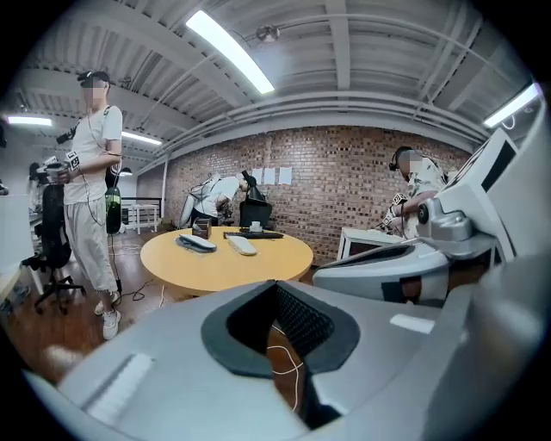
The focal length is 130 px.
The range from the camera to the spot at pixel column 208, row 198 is 144 centimetres.
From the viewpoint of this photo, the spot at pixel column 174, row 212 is 355 centimetres away.
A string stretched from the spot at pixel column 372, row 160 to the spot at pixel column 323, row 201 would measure 98 centimetres.
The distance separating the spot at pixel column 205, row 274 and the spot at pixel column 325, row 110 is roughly 264 centimetres.
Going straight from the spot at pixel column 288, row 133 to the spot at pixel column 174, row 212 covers 397 centimetres.
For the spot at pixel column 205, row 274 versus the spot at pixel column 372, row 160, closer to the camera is the spot at pixel column 205, row 274.
